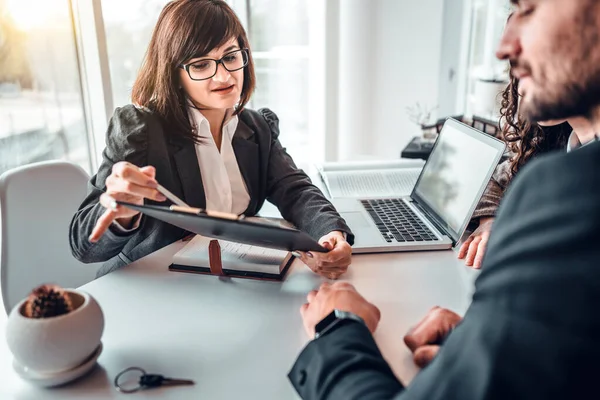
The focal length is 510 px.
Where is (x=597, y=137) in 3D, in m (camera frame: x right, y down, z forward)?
(0.35, -0.07, 0.60)

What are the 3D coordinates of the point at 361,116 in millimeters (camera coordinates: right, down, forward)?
(453, -615, 3764)

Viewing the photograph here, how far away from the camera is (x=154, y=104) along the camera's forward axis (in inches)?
53.2

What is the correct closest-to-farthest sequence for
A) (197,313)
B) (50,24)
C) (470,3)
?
1. (197,313)
2. (50,24)
3. (470,3)

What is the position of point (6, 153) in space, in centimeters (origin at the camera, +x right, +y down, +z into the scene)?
(-112, -18, 194)

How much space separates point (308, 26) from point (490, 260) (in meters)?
3.51

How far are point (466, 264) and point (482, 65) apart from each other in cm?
292

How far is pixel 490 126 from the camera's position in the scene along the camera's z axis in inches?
85.6

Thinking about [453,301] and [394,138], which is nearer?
[453,301]

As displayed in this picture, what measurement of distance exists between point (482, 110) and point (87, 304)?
2651 millimetres

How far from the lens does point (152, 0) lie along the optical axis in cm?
271

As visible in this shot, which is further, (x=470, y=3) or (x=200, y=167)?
(x=470, y=3)

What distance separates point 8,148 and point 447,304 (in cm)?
177

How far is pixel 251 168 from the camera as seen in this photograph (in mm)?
1486

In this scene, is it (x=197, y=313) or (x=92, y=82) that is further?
(x=92, y=82)

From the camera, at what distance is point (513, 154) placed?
1.44 metres

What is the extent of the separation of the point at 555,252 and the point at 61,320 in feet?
1.92

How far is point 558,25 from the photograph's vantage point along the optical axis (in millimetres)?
534

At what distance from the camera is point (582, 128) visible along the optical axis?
0.67 metres

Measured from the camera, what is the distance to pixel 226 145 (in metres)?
1.46

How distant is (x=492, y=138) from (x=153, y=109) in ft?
2.78

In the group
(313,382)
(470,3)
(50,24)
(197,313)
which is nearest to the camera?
(313,382)

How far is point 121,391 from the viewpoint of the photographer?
68 cm
